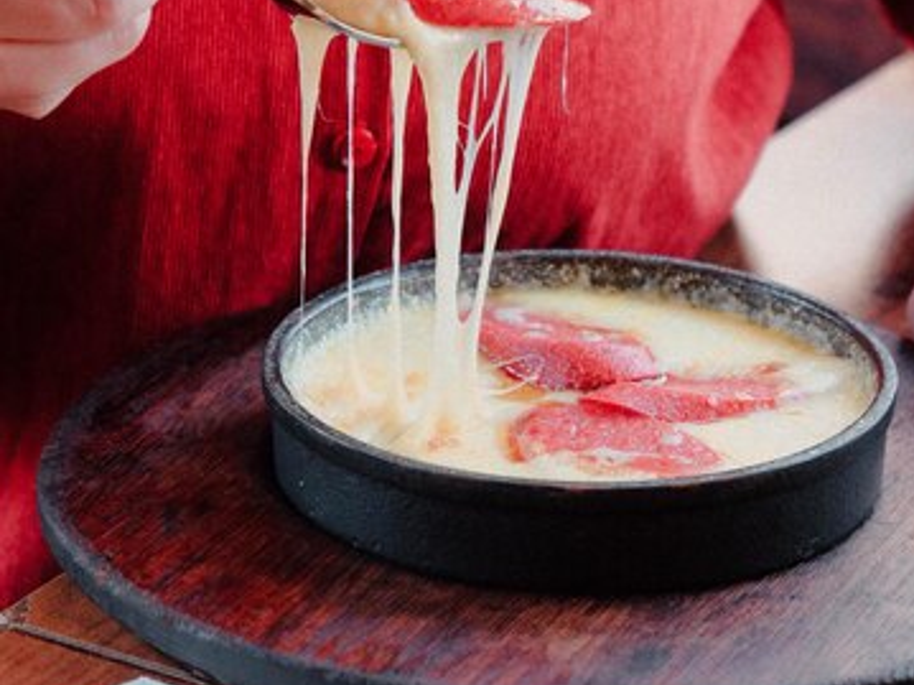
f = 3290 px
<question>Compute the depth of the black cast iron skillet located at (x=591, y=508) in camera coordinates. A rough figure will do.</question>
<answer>In this image, the depth of the black cast iron skillet located at (x=591, y=508) is roughly 89 centimetres.</answer>
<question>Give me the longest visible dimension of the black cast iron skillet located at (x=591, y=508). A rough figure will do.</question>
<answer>The true length of the black cast iron skillet located at (x=591, y=508), not its pixel size, is 17 centimetres.</answer>
